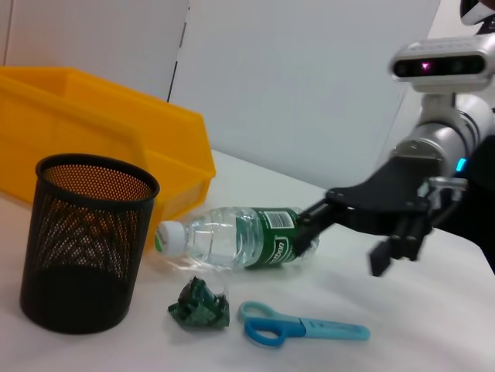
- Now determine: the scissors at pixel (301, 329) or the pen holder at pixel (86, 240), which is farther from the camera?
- The scissors
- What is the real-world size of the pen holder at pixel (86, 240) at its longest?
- Around 13cm
